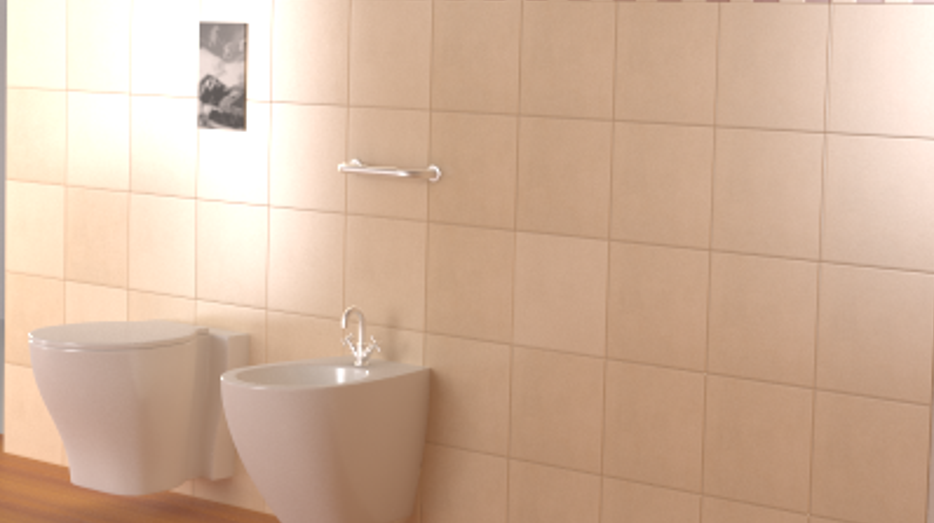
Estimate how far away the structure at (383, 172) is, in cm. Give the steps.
Endpoints: (337, 167), (441, 175)
True size ≈ 25.1 cm
Size in pixels = sqrt((441 - 337)^2 + (175 - 167)^2) = 104 px
Focal length ≈ 2080 px
Depth = focal length * true size / size in pixels = 2080 * 25.1 / 104 = 502.0 cm
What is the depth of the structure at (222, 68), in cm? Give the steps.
Endpoints: (222, 21), (221, 127)
True size ≈ 27.7 cm
Size in pixels = sqrt((222 - 221)^2 + (127 - 21)^2) = 106 px
Depth = focal length * true size / size in pixels = 2080 * 27.7 / 106 = 543.5 cm
